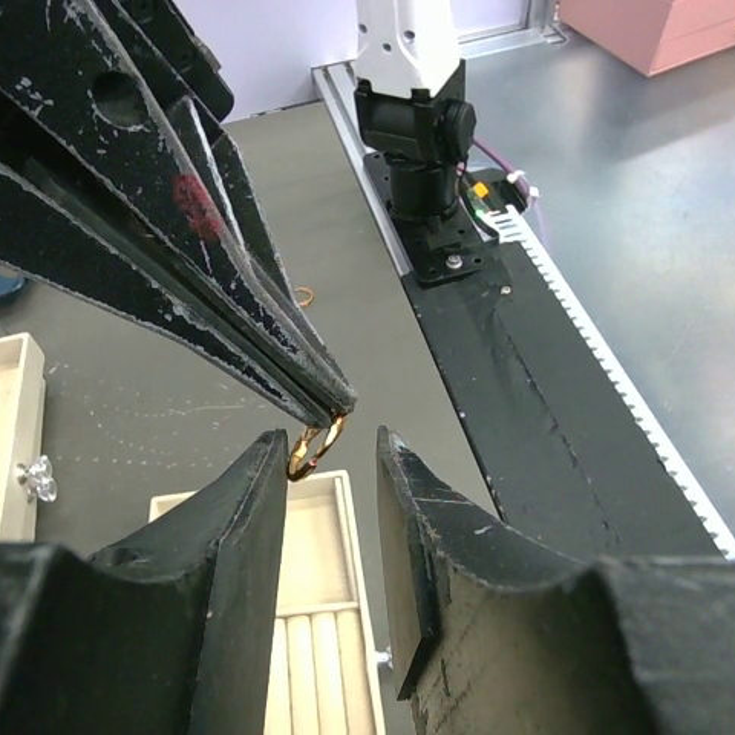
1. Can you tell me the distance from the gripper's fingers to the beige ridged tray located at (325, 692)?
Straight-line range from the fingertips to the beige ridged tray located at (325, 692): 0.241 m.
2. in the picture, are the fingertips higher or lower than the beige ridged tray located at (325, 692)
In the picture, the fingertips appear higher than the beige ridged tray located at (325, 692).
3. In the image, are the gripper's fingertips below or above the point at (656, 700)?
In the image, the gripper's fingertips are above the point at (656, 700).
